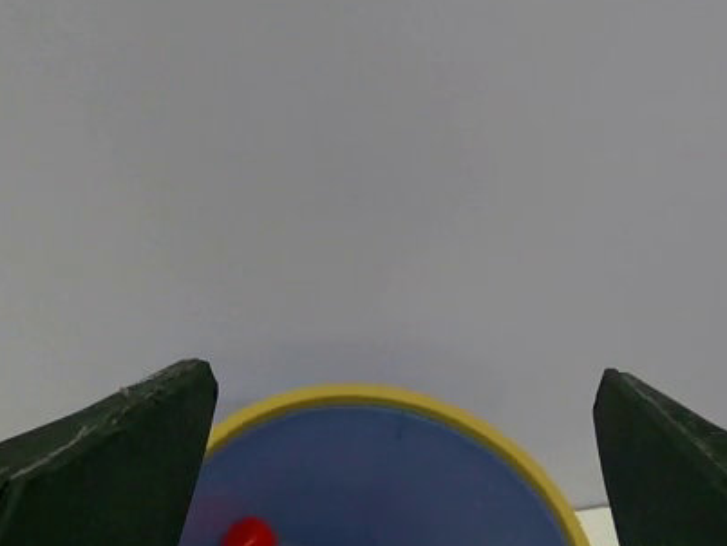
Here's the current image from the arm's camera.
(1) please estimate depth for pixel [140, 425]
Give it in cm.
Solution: From the lens, pixel [140, 425] is about 12 cm away.
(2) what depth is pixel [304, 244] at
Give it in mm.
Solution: Relative to the camera, pixel [304, 244] sits at a depth of 435 mm.
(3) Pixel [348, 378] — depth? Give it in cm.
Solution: The depth of pixel [348, 378] is 52 cm.
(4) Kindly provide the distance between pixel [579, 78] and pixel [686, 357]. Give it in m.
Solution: The segment joining pixel [579, 78] and pixel [686, 357] has a length of 0.31 m.
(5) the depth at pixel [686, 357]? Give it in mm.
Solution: Looking through the camera, pixel [686, 357] is about 600 mm away.
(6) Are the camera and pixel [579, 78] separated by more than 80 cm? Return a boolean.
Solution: false
